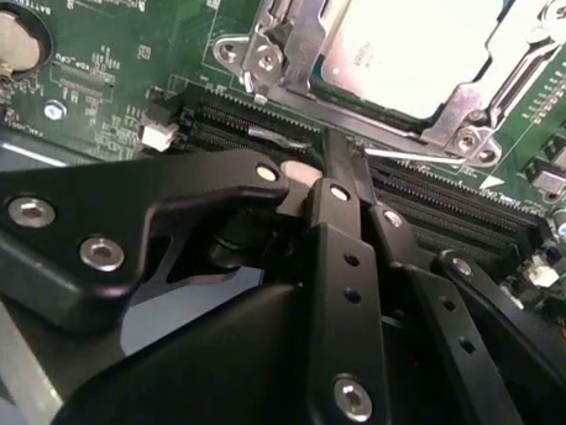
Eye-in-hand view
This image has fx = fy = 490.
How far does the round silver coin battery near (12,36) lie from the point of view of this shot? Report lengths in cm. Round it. approx. 15 centimeters
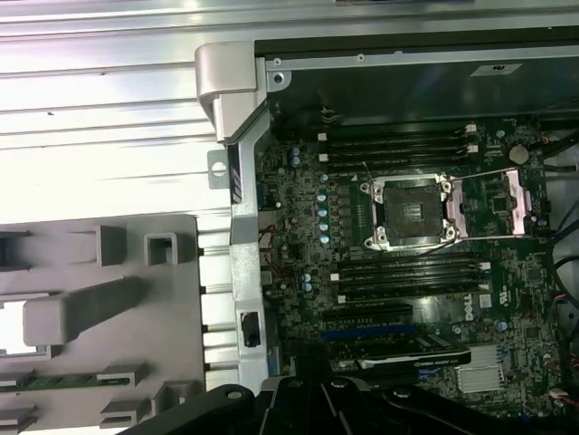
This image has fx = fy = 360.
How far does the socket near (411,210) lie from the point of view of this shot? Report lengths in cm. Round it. approx. 36 centimeters
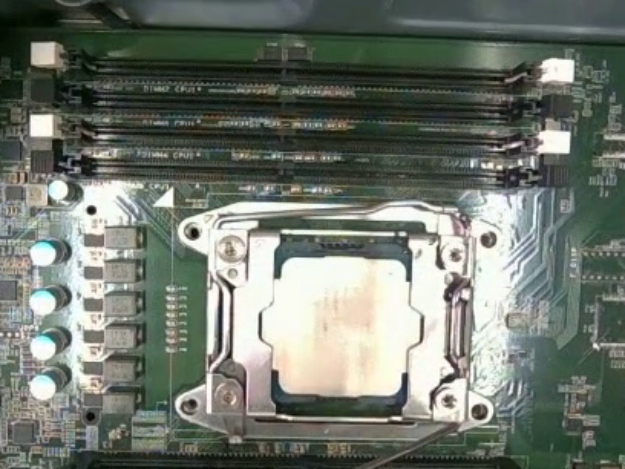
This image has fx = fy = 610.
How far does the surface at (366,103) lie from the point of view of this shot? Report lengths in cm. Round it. approx. 20 centimeters
